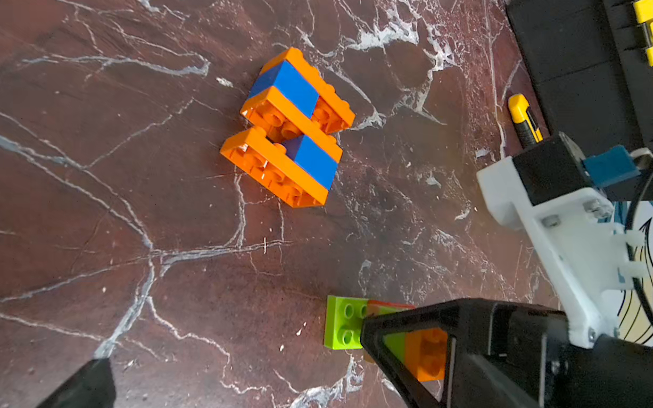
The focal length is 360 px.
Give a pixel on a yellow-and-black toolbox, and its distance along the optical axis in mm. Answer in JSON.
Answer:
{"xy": [637, 34], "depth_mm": 452}

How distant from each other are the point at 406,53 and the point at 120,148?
0.919 ft

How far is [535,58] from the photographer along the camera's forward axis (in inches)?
21.36

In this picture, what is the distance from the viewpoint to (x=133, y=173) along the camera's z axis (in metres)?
0.172

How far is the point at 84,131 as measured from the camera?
157 mm

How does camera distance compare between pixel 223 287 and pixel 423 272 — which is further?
pixel 423 272

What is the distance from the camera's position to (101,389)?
0.286 feet

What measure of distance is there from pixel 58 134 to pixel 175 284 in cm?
9.0

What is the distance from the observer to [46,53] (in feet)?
0.481

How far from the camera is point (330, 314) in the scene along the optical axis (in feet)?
0.838

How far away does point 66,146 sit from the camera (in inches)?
5.97

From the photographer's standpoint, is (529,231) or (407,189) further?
(407,189)

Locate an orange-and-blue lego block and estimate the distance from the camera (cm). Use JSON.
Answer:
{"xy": [289, 130], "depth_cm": 22.0}

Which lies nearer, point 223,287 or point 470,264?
point 223,287

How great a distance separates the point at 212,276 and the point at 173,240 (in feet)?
0.099

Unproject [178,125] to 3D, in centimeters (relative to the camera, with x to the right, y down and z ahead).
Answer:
(-8.4, -4.1, 18.9)

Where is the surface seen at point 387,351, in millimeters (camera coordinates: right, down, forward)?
(33, 79, 220)

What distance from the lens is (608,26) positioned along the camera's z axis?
470 millimetres

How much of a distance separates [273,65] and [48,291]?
0.532 feet
